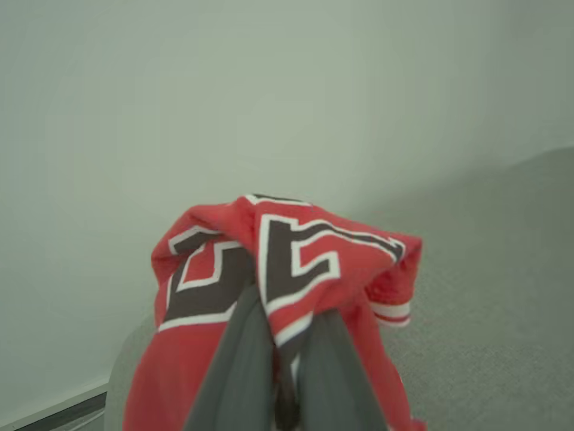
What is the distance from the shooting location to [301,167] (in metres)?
0.51

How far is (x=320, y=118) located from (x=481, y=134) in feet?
1.29

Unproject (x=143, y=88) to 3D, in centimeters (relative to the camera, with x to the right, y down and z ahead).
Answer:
(-17.4, -15.4, 35.0)

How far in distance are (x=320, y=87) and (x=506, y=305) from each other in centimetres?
35.7

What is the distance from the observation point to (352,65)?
0.44 meters

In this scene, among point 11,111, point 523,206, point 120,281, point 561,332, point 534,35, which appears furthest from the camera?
point 534,35

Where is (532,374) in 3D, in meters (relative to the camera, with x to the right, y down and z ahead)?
(0.184, 0.119, 0.221)

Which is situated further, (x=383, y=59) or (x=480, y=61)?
(x=480, y=61)

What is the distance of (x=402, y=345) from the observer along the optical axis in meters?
0.25

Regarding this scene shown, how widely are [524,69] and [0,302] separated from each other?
98.9 centimetres

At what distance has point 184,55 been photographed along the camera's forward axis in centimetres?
35.0

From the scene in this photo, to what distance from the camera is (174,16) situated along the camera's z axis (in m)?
0.32

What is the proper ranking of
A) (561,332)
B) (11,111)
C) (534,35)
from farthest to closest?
(534,35)
(11,111)
(561,332)

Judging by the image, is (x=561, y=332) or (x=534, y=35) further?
(x=534, y=35)

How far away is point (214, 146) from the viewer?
0.43m

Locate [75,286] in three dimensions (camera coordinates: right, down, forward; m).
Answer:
(-0.328, 0.110, 0.442)

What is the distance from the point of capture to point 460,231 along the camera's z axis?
0.37 m

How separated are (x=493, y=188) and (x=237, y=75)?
0.41 meters

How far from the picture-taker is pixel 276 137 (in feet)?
1.51

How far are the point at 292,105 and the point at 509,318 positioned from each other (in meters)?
0.36

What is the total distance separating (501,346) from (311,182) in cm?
35.5

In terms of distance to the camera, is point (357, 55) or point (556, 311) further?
point (357, 55)

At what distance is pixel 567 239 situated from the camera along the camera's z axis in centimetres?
34.7
